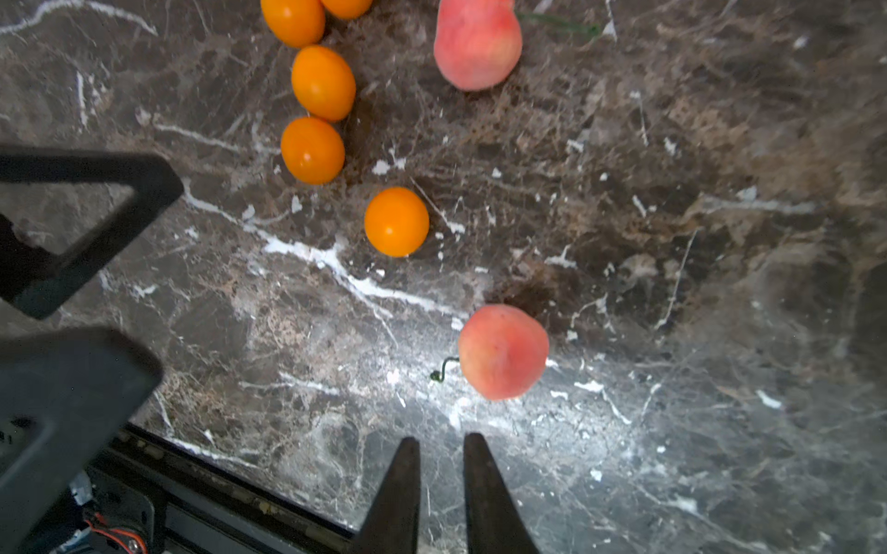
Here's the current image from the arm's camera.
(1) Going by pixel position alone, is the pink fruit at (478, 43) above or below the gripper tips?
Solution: above
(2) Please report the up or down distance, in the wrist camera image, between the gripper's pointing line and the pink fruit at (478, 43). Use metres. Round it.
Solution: up 0.11 m
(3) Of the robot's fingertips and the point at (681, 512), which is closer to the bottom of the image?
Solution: the point at (681, 512)
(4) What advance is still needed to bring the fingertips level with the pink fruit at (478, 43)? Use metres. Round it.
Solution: around 0.09 m
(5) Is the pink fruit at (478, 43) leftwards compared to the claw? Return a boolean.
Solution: false
